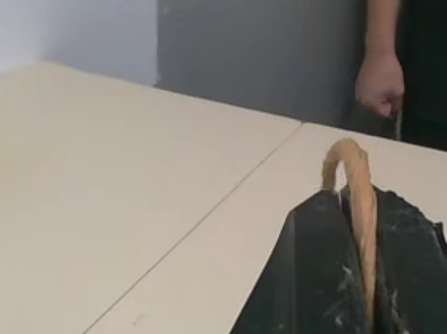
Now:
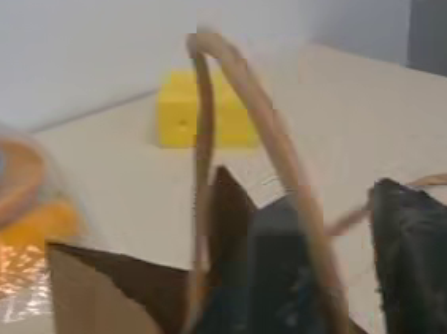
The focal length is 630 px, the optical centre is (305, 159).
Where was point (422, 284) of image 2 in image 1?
on the gripper
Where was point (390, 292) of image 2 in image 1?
on the gripper
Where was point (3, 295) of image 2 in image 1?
out of view
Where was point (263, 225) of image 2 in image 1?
on the gripper
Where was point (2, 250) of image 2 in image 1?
out of view
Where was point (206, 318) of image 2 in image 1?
on the gripper
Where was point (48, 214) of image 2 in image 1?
out of view
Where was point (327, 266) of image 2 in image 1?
on the gripper
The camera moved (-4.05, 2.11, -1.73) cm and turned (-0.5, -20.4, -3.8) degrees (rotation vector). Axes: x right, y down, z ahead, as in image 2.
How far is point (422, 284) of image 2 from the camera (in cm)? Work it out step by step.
In image 1: it moves with the camera, so can't triangulate
Depth ~ 6.9 cm
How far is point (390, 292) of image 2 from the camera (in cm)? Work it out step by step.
In image 1: it moves with the camera, so can't triangulate
Depth ~ 7.5 cm
